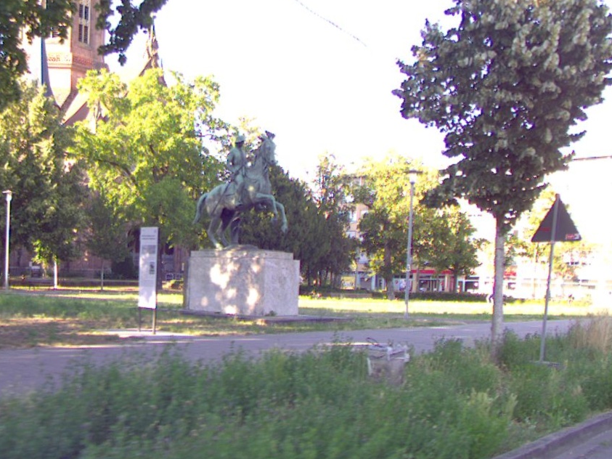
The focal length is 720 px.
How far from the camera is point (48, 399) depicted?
658 centimetres

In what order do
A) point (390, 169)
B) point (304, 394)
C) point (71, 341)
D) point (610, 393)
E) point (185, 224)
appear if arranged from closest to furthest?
1. point (304, 394)
2. point (610, 393)
3. point (71, 341)
4. point (185, 224)
5. point (390, 169)

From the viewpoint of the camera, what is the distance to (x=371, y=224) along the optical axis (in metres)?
74.9

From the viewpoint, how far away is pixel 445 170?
12.3 meters

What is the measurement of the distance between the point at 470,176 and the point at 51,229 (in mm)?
33988

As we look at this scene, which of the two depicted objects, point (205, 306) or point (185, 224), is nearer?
point (205, 306)

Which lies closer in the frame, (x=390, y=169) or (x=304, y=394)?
(x=304, y=394)

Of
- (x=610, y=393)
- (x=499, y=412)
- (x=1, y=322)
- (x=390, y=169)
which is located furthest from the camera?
(x=390, y=169)

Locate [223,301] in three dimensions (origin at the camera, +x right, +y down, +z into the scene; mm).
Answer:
(-2296, 1924, 20078)

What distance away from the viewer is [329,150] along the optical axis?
75.6m

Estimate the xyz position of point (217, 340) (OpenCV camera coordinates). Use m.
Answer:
(-1.64, 1.97, 13.24)

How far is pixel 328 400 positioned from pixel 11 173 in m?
38.3

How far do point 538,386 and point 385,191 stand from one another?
209 feet

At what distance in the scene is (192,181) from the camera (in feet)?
178

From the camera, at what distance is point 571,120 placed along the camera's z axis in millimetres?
12066

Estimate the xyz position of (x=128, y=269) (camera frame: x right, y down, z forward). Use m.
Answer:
(-17.15, 3.60, 68.45)

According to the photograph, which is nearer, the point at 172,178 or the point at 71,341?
the point at 71,341

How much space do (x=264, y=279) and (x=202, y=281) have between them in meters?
2.27

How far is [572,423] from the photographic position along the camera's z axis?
8.14m

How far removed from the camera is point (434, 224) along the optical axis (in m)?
74.6

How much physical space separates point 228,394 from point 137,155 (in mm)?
45996

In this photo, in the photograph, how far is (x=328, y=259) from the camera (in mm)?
74615

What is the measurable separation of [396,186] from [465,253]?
1627 centimetres
